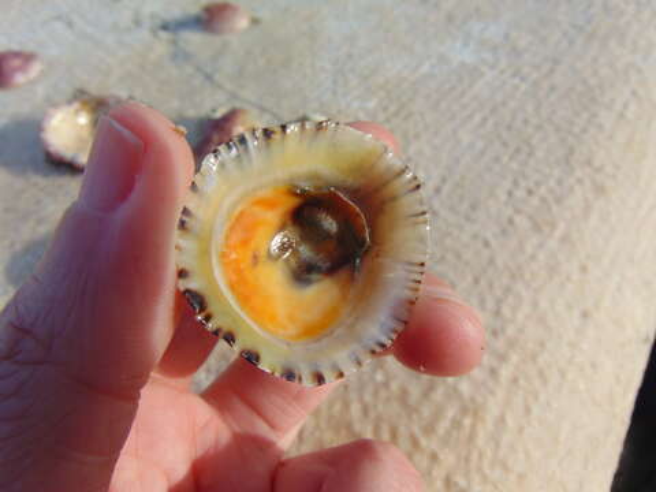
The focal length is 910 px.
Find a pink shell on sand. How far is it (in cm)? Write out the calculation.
Pixel: (74, 129)
Edges: (51, 160), (97, 96)
Size in pixels = sqrt((97 - 51)^2 + (160 - 96)^2) = 79 px
True size ≈ 2.3 cm
Depth = focal length * true size / size in pixels = 910 * 2.3 / 79 = 26.5 cm
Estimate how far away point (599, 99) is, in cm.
26.1
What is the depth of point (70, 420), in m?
0.144
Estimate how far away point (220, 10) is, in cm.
30.0
